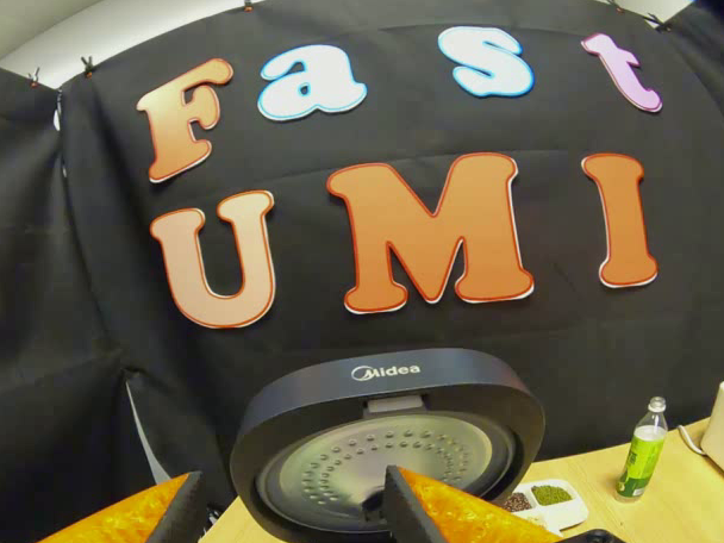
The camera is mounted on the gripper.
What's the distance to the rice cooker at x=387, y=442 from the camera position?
24.0 cm or so.
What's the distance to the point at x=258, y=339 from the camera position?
79.2 cm or so.
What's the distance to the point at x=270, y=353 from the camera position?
79.0 cm or so.
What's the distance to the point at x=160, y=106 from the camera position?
80.6 cm or so.
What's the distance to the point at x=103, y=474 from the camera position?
64.7 cm or so.
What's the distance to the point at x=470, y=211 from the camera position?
69.5 cm or so.
